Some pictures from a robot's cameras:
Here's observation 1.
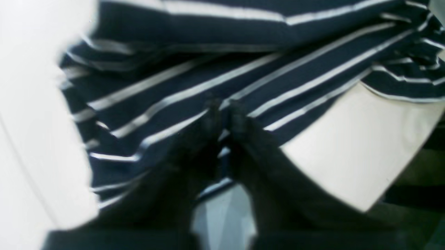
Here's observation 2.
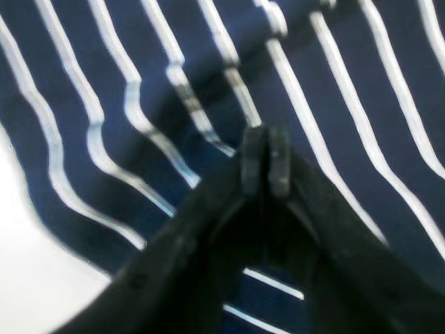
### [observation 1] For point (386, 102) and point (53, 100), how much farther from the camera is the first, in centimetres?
5.7 centimetres.

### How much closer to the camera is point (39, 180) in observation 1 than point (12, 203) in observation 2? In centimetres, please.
6.2 centimetres.

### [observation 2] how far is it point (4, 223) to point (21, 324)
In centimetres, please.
6.9 centimetres.

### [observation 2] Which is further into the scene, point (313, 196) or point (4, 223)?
Point (4, 223).

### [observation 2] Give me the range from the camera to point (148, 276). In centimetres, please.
6.4 centimetres.

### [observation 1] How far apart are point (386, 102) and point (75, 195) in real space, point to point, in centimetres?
34.8 centimetres.

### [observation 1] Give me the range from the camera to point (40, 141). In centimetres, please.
16.7 centimetres.

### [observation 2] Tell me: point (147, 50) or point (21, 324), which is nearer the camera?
Point (147, 50).

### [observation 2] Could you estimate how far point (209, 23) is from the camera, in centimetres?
18.8 centimetres.

